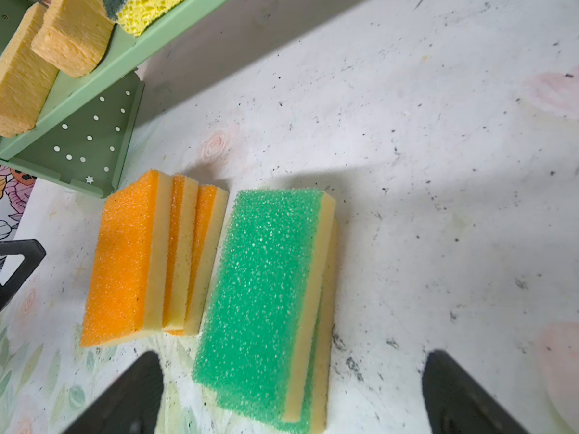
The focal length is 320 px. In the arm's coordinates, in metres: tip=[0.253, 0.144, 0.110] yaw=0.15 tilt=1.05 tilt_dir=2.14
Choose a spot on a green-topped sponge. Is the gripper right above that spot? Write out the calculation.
Green-topped sponge: pixel (258, 330)
Where the gripper would land: (403, 360)
Gap right in the image ≈ -0.066 m
Gap up in the image ≈ 0.014 m
Image right, in the arm's axes = (cos(yaw), sin(yaw)) = (cos(0.15), sin(0.15)) = (0.989, 0.149)
Image up, in the arm's axes = (-sin(yaw), cos(yaw)) = (-0.149, 0.989)
Move = gap right * image right + gap up * image up = -0.066 * (0.989, 0.149) + 0.014 * (-0.149, 0.989) = (-0.067, 0.004) m
Goal = tip + move = (0.253, 0.144) + (-0.067, 0.004) = (0.186, 0.148) m
Length of the move = sqrt((-0.067)^2 + 0.004^2) = 0.067 m
Lined up (within 0.02 m)? 0.067 >= 0.02, so no
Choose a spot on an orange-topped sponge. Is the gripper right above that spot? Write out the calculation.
Orange-topped sponge: pixel (123, 312)
Where the gripper would land: (403, 360)
Gap right in the image ≈ -0.166 m
Gap up in the image ≈ 0.027 m
Image right, in the arm's axes = (cos(yaw), sin(yaw)) = (cos(0.15), sin(0.15)) = (0.989, 0.149)
Image up, in the arm's axes = (-sin(yaw), cos(yaw)) = (-0.149, 0.989)
Move = gap right * image right + gap up * image up = -0.166 * (0.989, 0.149) + 0.027 * (-0.149, 0.989) = (-0.168, 0.002) m
Goal = tip + move = (0.253, 0.144) + (-0.168, 0.002) = (0.085, 0.146) m
Length of the move = sqrt((-0.168)^2 + 0.002^2) = 0.168 m
Lined up (within 0.02 m)? 0.168 >= 0.02, so no
